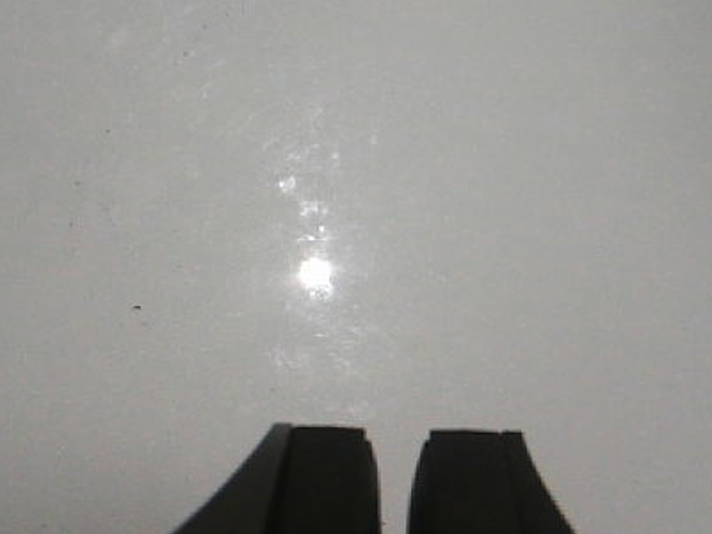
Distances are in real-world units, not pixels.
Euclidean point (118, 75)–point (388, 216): 15.2 centimetres
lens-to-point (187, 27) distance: 42.5 centimetres
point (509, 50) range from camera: 39.3 centimetres
